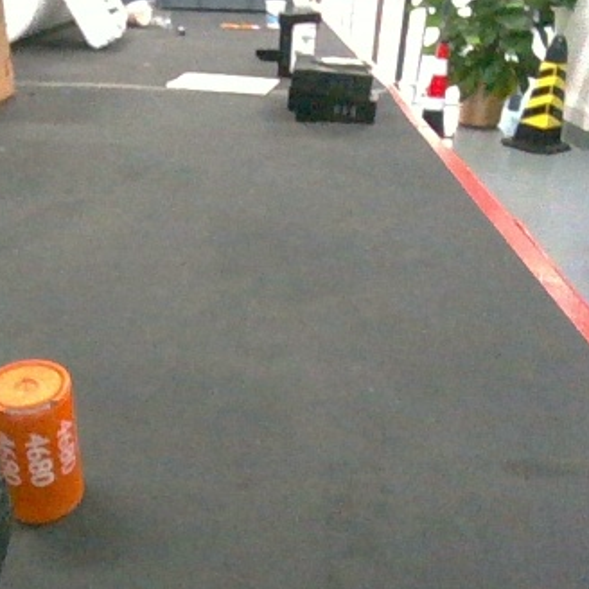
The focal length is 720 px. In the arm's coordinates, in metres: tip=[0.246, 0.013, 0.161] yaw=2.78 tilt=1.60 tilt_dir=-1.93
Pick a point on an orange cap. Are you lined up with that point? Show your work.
Orange cap: pixel (33, 440)
Where the gripper would land, going straight down: below the picture
Error right in the picture ~ -0.106 m
Error up in the picture ~ 0.226 m
Picture right, in the arm's axes = (cos(yaw), sin(yaw)) = (cos(2.78), sin(2.78)) = (-0.935, 0.354)
Picture up, in the arm's axes = (-sin(yaw), cos(yaw)) = (-0.354, -0.935)
Move = error right * picture right + error up * picture up = -0.106 * (-0.935, 0.354) + 0.226 * (-0.354, -0.935) = (0.019, -0.249) m
New position = tip + move = (0.246, 0.013) + (0.019, -0.249) = (0.265, -0.236) m
Length of the move = sqrt(0.019**2 + (-0.249)**2) = 0.250 m
Lined up (within 0.02 m)? 0.250 >= 0.02, so no
